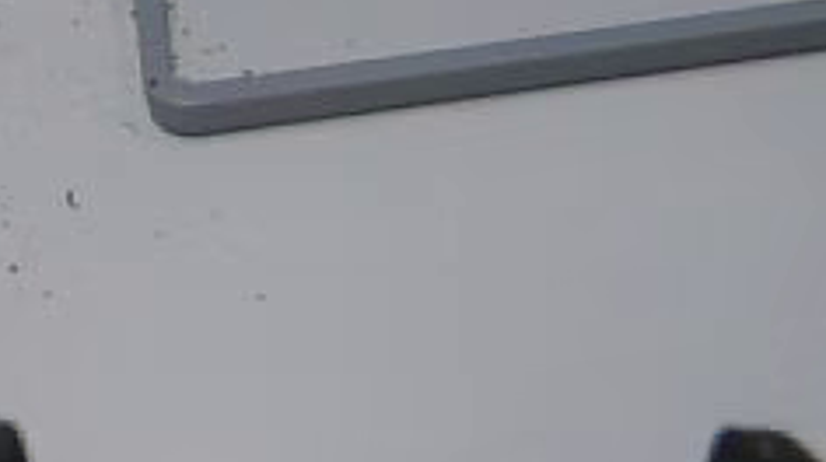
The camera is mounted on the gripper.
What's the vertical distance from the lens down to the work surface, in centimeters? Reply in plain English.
The lens's height over the work surface is 33.3 centimetres.
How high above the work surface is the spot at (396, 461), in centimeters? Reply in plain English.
The spot at (396, 461) is 0.0 centimetres above the work surface.
